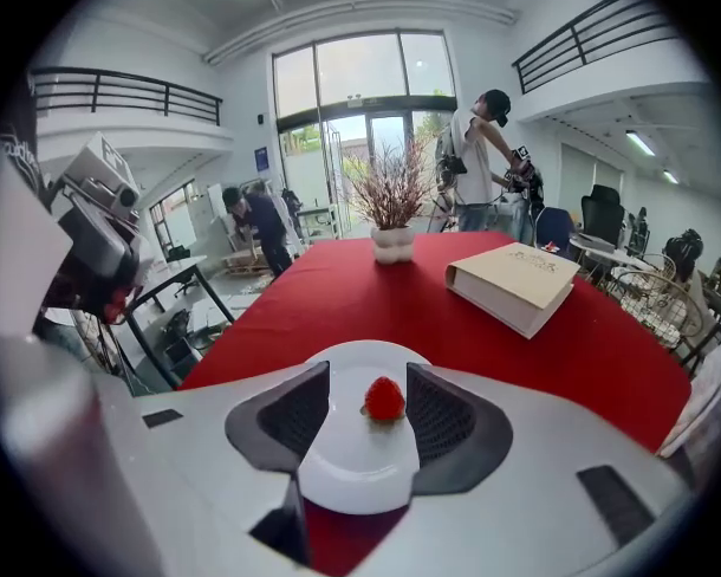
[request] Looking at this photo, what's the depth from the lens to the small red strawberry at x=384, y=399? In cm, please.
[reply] The camera is 12.5 centimetres from the small red strawberry at x=384, y=399.
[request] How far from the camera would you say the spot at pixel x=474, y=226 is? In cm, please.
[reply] It's roughly 97.7 centimetres from the lens.
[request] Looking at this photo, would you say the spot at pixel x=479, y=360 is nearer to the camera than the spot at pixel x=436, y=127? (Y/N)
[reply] Y
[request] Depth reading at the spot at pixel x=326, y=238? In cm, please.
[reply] I'd estimate 345.9 centimetres.
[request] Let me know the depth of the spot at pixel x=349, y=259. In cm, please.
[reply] Estimated at 46.4 centimetres.
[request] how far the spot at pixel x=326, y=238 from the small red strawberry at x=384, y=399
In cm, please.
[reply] I'd say 357.7 centimetres.
